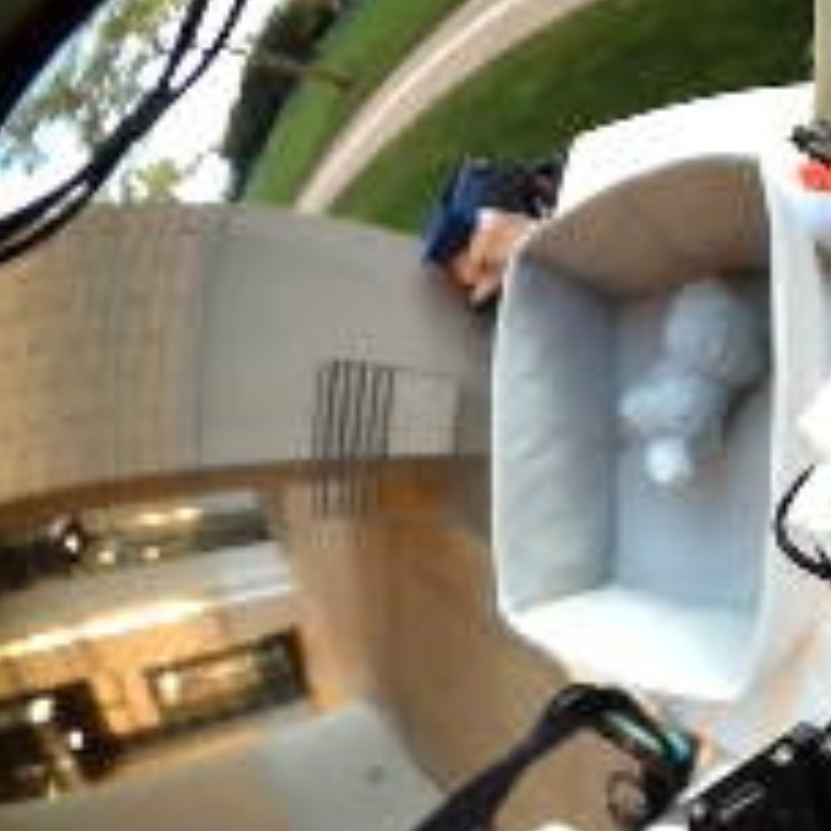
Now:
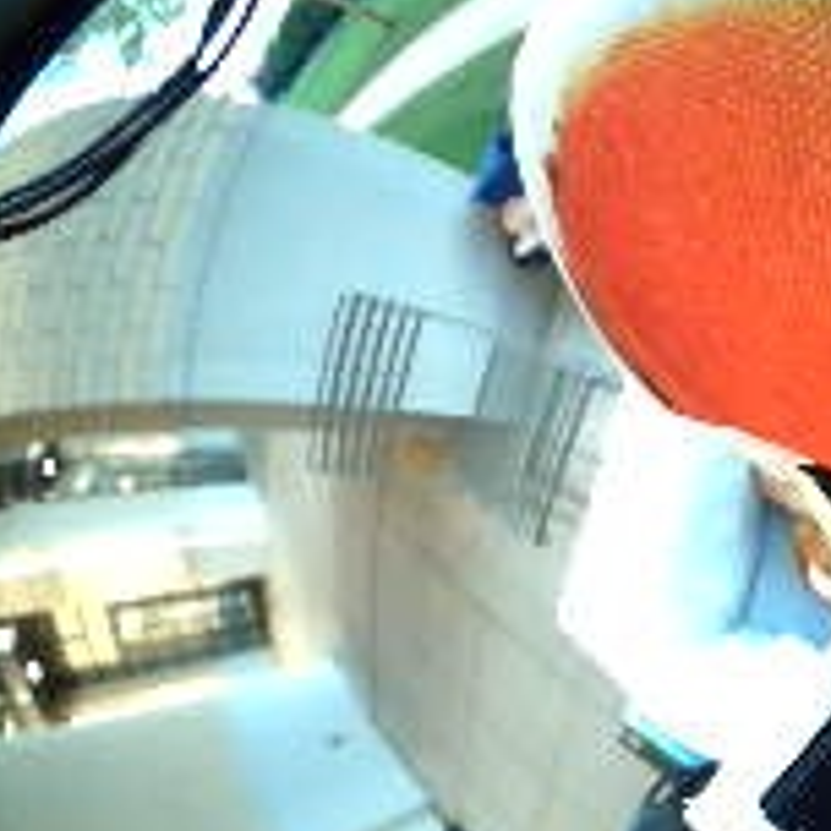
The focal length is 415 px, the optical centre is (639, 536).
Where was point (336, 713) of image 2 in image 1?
[373, 749]
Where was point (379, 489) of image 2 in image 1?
[389, 534]
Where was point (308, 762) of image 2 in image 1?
[350, 799]
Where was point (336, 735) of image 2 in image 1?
[375, 770]
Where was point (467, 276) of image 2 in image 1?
[429, 330]
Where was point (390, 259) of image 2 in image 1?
[360, 325]
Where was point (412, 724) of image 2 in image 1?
[445, 750]
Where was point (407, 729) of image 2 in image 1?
[439, 756]
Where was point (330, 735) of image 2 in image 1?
[370, 770]
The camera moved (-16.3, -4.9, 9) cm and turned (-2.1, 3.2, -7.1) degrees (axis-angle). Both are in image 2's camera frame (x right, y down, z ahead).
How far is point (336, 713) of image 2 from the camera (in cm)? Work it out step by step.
Match in image 1: (373, 749)
Lens distortion: too large to triangulate
Depth ~ 311.7 cm
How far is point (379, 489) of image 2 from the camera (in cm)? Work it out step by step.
Match in image 1: (389, 534)
Lens distortion: too large to triangulate
Depth ~ 254.5 cm
